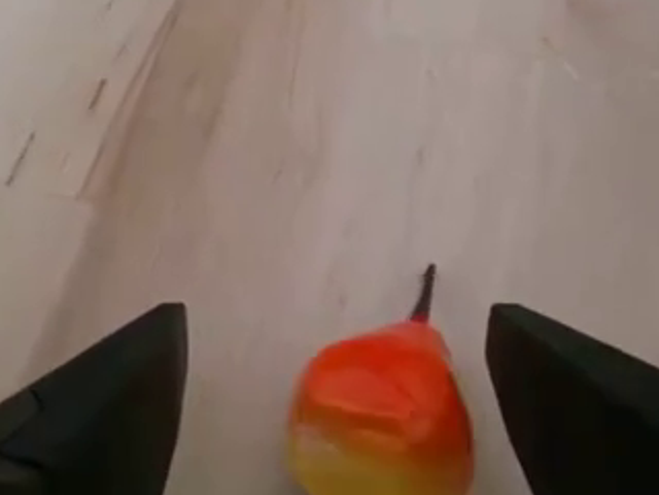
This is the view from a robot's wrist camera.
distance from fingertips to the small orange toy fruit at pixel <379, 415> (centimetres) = 1.5
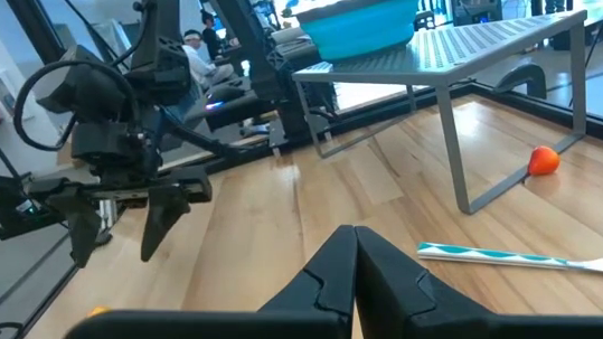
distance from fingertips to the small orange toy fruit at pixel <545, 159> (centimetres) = 37.9
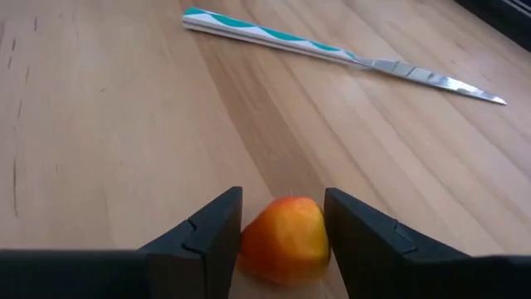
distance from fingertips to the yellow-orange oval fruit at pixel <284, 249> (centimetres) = 2.5
